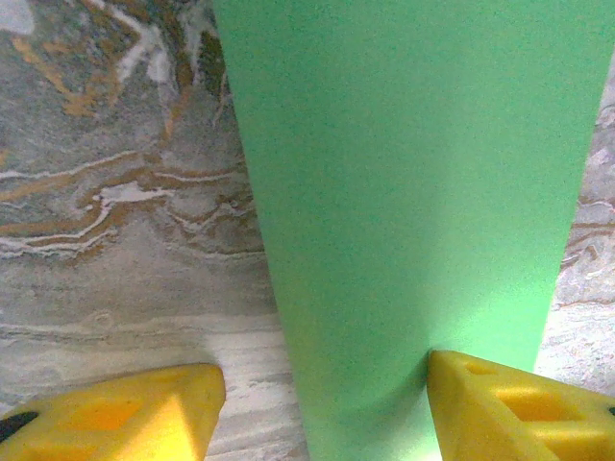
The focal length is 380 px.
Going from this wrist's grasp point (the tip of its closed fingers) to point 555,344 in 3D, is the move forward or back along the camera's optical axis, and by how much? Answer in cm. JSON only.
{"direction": "forward", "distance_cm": 4.4}

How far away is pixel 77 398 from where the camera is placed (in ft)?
0.225

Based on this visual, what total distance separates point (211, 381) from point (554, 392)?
7.1 cm

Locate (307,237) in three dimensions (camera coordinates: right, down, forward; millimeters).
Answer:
(-1, 1, 79)

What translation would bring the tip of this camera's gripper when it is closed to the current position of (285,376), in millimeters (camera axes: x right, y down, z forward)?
(-8, 3, 5)

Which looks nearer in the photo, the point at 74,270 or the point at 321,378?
the point at 74,270

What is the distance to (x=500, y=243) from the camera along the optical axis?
9.8 centimetres

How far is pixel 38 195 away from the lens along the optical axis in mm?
61

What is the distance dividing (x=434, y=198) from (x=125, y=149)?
62 mm

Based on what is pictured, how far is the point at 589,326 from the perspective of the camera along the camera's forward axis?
139mm

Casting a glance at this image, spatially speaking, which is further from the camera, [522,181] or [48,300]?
[522,181]

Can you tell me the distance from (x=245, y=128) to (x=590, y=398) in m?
0.077

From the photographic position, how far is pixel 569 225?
0.106m

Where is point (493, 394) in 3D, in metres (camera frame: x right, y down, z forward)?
(0.033, 0.030, 0.068)

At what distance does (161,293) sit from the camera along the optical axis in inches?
2.99

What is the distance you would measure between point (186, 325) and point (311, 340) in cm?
3.0

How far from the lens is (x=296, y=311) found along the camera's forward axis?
88 millimetres

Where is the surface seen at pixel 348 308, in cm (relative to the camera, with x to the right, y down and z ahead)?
(0.8, 1.8, 8.8)

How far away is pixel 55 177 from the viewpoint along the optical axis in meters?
0.061

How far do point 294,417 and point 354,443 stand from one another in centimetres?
2.1

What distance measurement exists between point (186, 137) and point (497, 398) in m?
0.071

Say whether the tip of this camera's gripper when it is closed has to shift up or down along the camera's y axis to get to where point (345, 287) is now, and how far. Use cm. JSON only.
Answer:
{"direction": "up", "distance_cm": 2.2}

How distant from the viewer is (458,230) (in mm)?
89

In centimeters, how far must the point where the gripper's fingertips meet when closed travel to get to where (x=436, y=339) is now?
3.4

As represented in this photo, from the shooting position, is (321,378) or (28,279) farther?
(321,378)
